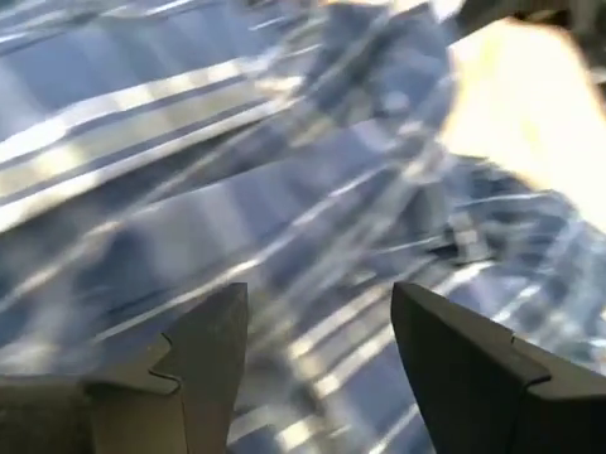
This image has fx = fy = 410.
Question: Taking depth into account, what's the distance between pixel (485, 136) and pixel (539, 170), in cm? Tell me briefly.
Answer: Best guess: 4.6 cm.

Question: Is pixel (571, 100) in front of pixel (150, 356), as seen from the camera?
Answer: no

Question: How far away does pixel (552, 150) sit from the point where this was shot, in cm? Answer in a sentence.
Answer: Pixel (552, 150) sits about 32.8 cm away.

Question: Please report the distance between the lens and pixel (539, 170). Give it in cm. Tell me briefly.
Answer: 30.6 cm or so.

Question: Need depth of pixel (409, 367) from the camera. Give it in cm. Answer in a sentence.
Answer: I'd say 9.3 cm.

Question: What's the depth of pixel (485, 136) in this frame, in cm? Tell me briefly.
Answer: Approximately 30.3 cm.

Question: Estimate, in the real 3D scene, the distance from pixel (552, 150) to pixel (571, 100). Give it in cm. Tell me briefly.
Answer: About 9.6 cm apart.

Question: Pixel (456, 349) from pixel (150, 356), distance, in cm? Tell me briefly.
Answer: Close to 5.2 cm.

